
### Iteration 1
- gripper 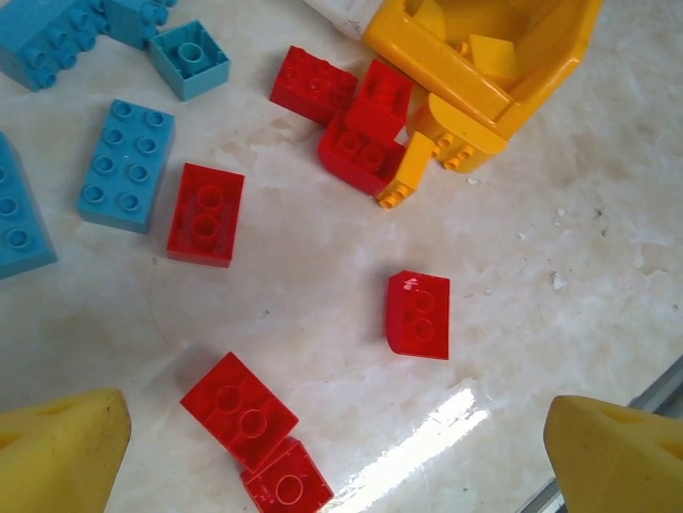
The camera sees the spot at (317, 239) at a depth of 25.5 centimetres.

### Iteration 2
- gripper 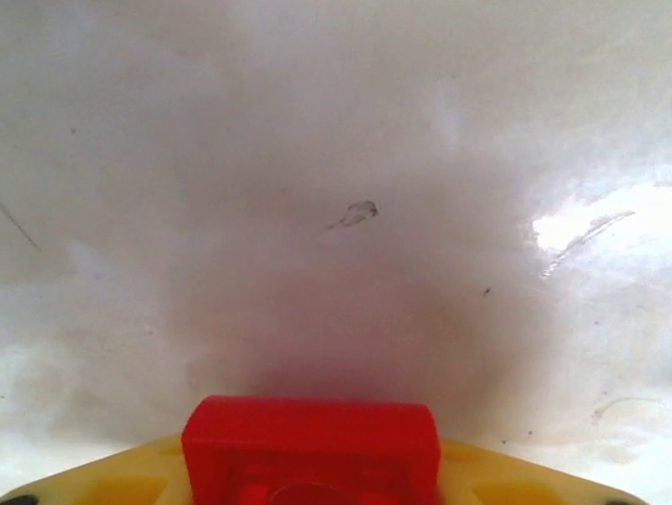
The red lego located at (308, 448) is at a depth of 6.3 centimetres.
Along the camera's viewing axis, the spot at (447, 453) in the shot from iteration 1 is 24.7 centimetres out.
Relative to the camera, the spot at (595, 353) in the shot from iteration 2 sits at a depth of 7.9 centimetres.
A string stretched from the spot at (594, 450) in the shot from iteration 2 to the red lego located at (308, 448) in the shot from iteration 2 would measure 5.7 centimetres.
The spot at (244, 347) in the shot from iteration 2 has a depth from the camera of 8.2 centimetres.
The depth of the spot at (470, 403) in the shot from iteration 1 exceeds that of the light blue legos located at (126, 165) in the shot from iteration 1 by 4.9 centimetres.
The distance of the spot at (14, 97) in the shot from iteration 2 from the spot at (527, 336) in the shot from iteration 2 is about 8.3 centimetres.
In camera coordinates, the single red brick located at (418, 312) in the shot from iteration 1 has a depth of 24.0 centimetres.
